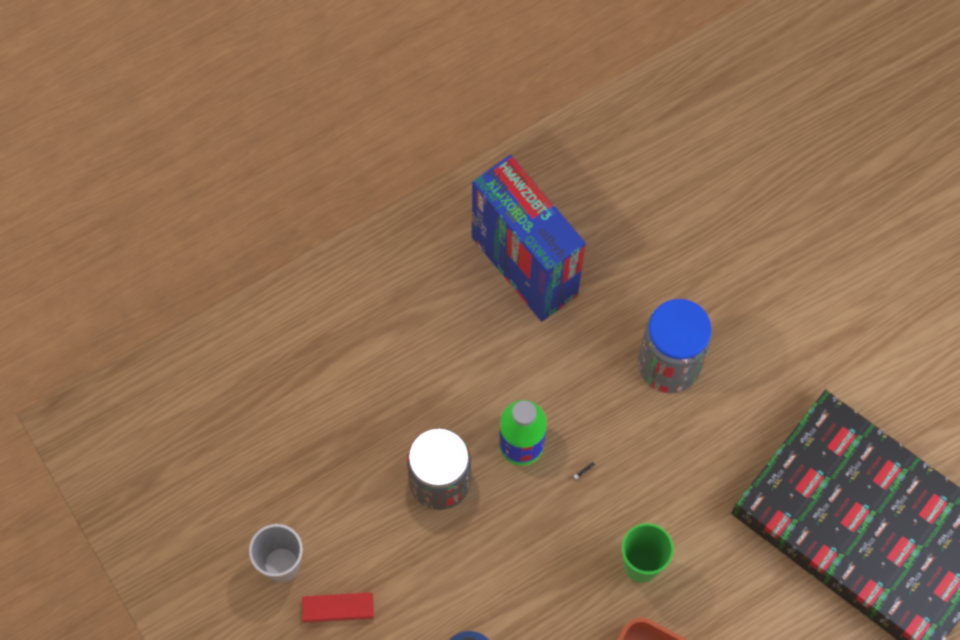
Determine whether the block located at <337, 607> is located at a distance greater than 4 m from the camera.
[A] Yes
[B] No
B
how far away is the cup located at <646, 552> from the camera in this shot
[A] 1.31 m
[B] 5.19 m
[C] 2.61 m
C
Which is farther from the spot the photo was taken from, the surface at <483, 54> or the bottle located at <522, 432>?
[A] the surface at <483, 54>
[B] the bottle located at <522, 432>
A
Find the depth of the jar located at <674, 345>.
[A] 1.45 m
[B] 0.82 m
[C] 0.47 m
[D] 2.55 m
D
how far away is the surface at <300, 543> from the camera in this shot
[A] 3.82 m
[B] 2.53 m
B
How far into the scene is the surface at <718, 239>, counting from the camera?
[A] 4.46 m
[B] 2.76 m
B
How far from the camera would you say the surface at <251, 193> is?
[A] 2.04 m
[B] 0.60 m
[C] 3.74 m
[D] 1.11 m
C
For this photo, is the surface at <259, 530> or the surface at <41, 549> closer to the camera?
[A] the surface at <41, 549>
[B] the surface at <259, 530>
B
